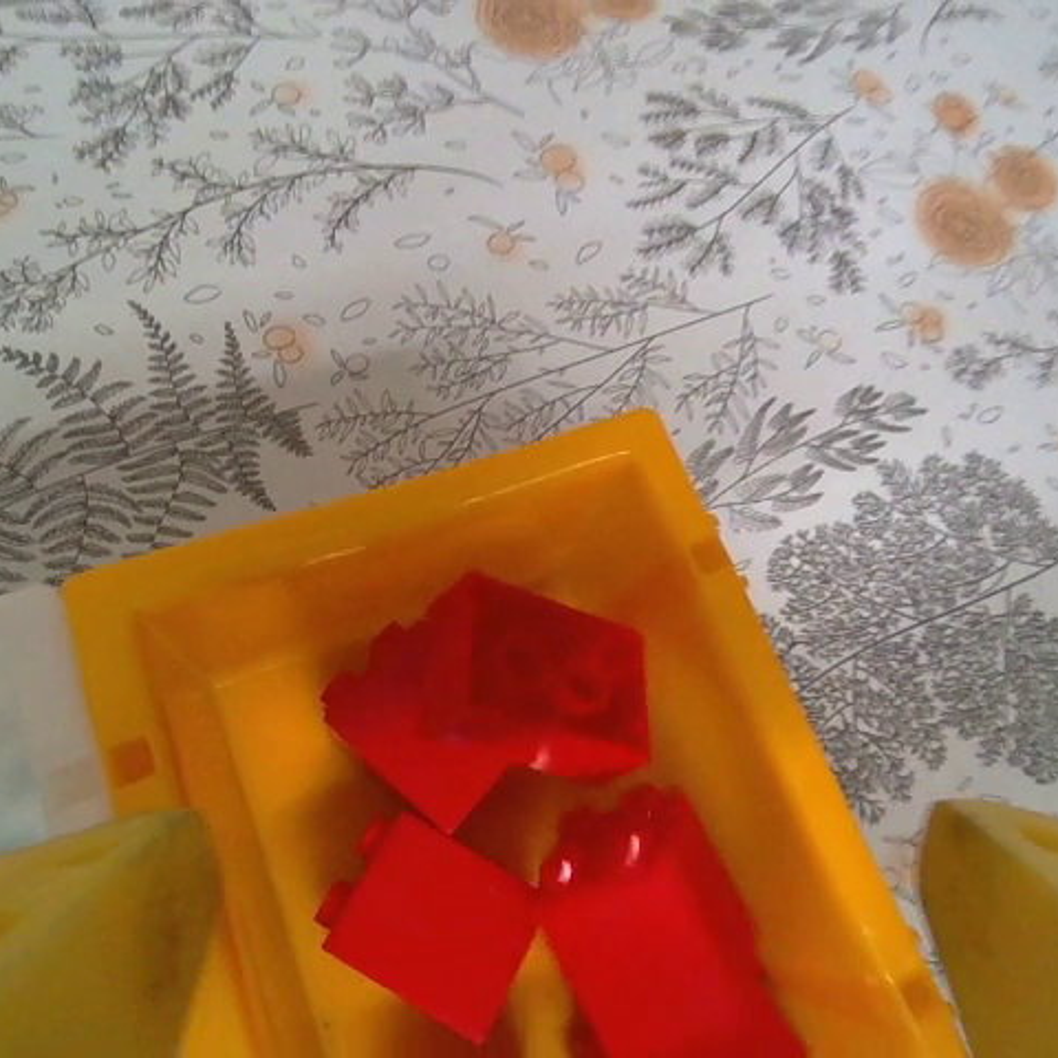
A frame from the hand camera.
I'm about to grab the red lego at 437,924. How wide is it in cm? 3.7 cm
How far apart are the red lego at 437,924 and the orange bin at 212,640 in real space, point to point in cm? 7.5 cm
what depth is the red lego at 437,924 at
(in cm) 17.9 cm
